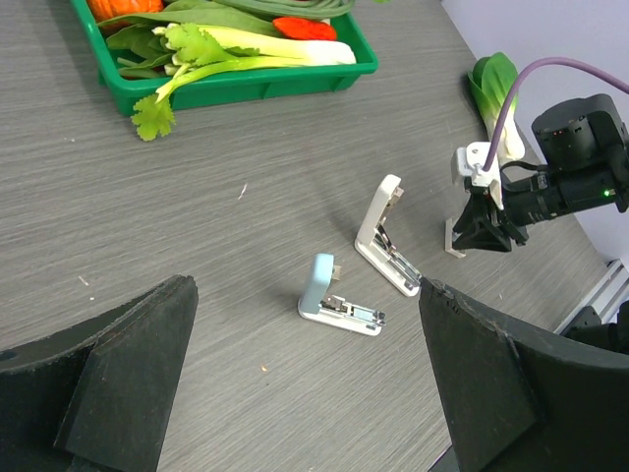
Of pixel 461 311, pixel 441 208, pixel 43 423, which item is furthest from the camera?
pixel 441 208

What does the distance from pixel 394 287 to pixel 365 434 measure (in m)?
0.178

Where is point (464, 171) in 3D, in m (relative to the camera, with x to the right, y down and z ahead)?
(0.163, -0.073, 0.420)

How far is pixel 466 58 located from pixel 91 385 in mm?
933

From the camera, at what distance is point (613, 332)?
22.18 inches

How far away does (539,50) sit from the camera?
2.600ft

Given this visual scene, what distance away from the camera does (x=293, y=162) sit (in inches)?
19.55

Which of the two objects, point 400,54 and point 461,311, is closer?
point 461,311

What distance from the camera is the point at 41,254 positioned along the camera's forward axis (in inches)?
12.96

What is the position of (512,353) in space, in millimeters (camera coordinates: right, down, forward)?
(42, 25, 82)

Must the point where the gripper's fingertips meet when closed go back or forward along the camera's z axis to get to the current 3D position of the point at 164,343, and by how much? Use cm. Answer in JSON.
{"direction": "back", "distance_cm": 3.2}

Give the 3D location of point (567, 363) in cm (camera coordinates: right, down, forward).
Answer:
(4.4, 2.2, 6.6)

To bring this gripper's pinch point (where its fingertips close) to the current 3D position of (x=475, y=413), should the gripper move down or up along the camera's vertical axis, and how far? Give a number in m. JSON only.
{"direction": "down", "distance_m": 0.028}

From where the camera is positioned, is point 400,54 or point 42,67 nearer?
point 42,67

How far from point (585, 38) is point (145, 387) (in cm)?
94.2

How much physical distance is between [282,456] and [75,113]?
395 mm

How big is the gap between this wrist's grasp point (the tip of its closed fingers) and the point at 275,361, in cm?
26.6

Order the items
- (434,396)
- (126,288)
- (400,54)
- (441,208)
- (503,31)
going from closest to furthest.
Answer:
(126,288) → (434,396) → (441,208) → (400,54) → (503,31)

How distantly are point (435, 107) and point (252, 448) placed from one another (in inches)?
24.36

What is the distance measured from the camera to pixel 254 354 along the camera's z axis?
382mm

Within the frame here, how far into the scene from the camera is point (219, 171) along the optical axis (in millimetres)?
441

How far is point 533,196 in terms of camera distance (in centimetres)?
43.9

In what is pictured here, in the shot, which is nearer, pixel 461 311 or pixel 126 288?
pixel 461 311

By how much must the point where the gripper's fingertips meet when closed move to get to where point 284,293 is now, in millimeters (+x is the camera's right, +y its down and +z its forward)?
(-30, 42, 273)

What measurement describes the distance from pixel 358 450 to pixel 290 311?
15.9cm

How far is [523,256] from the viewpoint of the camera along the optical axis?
2.146 feet

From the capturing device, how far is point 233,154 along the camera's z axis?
458mm
